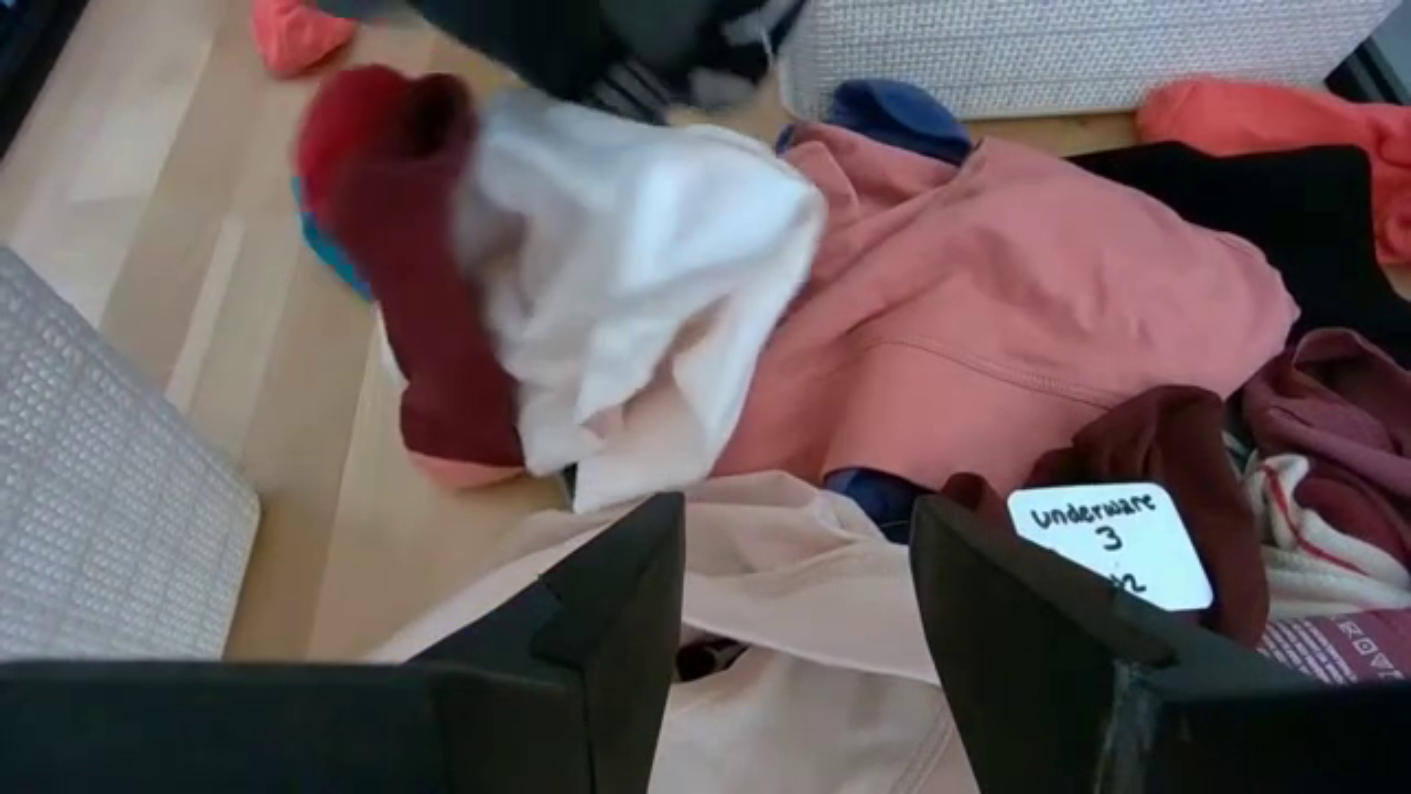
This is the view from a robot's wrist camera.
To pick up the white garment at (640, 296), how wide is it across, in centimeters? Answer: Approx. 9.0 centimeters.
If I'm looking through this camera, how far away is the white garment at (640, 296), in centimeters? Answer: Approx. 20.6 centimeters.
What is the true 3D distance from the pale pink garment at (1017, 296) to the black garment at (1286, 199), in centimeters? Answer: Approx. 16.2 centimeters.
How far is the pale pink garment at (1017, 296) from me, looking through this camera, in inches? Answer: Approx. 9.1 inches.
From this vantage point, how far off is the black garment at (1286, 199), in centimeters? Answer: Approx. 29.5 centimeters.
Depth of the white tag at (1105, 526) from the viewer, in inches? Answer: Approx. 7.5 inches.
